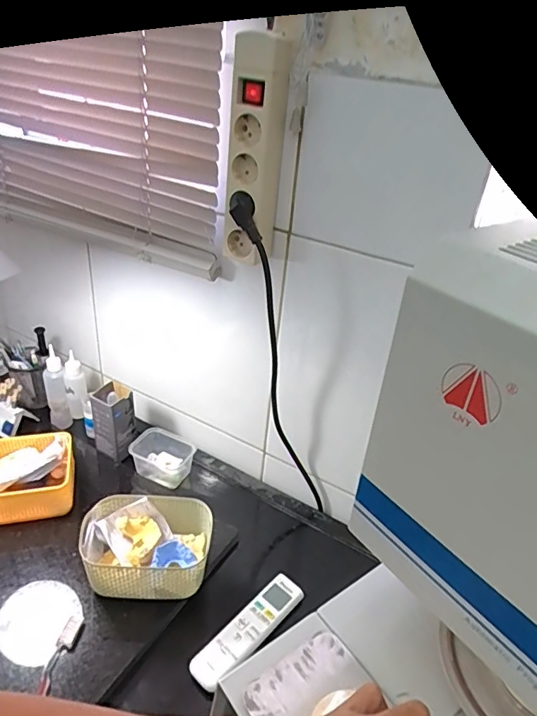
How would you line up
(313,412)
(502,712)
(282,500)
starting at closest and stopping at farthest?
1. (502,712)
2. (313,412)
3. (282,500)

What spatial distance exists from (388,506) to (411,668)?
0.204 meters

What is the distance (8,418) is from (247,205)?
2.018 ft

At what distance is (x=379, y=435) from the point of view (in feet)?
1.115

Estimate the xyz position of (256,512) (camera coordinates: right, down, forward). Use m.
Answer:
(-0.023, 0.288, 0.936)

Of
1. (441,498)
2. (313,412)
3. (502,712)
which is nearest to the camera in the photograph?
(441,498)

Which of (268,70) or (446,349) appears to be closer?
(446,349)

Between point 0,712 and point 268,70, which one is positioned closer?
point 0,712

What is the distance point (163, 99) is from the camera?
2.472 ft

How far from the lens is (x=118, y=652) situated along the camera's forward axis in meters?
0.637

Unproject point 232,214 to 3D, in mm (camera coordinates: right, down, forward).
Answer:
(-46, -182, 637)

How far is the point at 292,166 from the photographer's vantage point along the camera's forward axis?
63.9 cm

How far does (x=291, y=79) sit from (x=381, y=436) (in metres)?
0.441

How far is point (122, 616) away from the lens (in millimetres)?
670

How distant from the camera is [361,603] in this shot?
49.9cm

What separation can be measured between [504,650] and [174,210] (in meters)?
0.678

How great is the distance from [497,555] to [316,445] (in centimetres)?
52.2

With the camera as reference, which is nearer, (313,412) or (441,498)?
(441,498)

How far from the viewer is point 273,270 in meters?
0.719

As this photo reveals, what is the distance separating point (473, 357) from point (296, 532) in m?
0.721

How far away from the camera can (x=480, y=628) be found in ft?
1.027

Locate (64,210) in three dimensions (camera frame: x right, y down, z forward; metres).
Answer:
(-0.356, -0.257, 0.880)

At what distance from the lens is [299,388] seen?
2.606 feet
